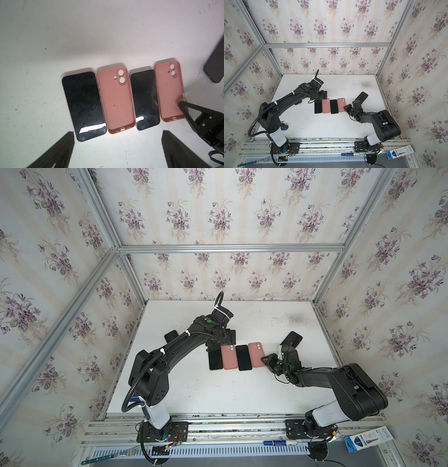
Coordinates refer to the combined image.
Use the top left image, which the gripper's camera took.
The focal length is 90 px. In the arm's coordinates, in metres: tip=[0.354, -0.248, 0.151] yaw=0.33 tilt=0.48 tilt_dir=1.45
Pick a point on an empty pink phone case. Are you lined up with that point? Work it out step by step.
Empty pink phone case: pixel (114, 102)
Spot straight below the gripper: (106, 102)
Error right in the image ≈ 0.021 m
Error up in the image ≈ -0.001 m
Image right, in the arm's axes = (cos(yaw), sin(yaw)) = (cos(0.33), sin(0.33)) = (0.946, 0.324)
Image up, in the arm's axes = (-sin(yaw), cos(yaw)) = (-0.324, 0.946)
Move = error right × image right + error up × image up = 0.021 × (0.946, 0.324) + (-0.001) × (-0.324, 0.946) = (0.020, 0.006) m
New position = tip + move = (0.354, -0.248) + (0.020, 0.006) = (0.374, -0.242) m
Length of the move = √(0.020² + 0.006²) = 0.021 m
Lined up (within 0.02 m)? 0.021 ≥ 0.02, so no
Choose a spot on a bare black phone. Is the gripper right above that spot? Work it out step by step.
Bare black phone: pixel (84, 104)
Spot straight below the gripper: (106, 102)
Error right in the image ≈ -0.053 m
Error up in the image ≈ -0.002 m
Image right, in the arm's axes = (cos(yaw), sin(yaw)) = (cos(0.33), sin(0.33)) = (0.946, 0.324)
Image up, in the arm's axes = (-sin(yaw), cos(yaw)) = (-0.324, 0.946)
Move = error right × image right + error up × image up = -0.053 × (0.946, 0.324) + (-0.002) × (-0.324, 0.946) = (-0.049, -0.019) m
New position = tip + move = (0.354, -0.248) + (-0.049, -0.019) = (0.305, -0.267) m
Length of the move = √((-0.049)² + (-0.019)²) = 0.053 m
Lined up (within 0.02 m)? 0.053 ≥ 0.02, so no
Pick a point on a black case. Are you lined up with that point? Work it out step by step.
Black case: pixel (222, 56)
Spot straight below the gripper: (106, 102)
Error right in the image ≈ 0.363 m
Error up in the image ≈ 0.117 m
Image right, in the arm's axes = (cos(yaw), sin(yaw)) = (cos(0.33), sin(0.33)) = (0.946, 0.324)
Image up, in the arm's axes = (-sin(yaw), cos(yaw)) = (-0.324, 0.946)
Move = error right × image right + error up × image up = 0.363 × (0.946, 0.324) + 0.117 × (-0.324, 0.946) = (0.305, 0.228) m
New position = tip + move = (0.354, -0.248) + (0.305, 0.228) = (0.659, -0.020) m
Length of the move = √(0.305² + 0.228²) = 0.381 m
Lined up (within 0.02 m)? 0.381 ≥ 0.02, so no
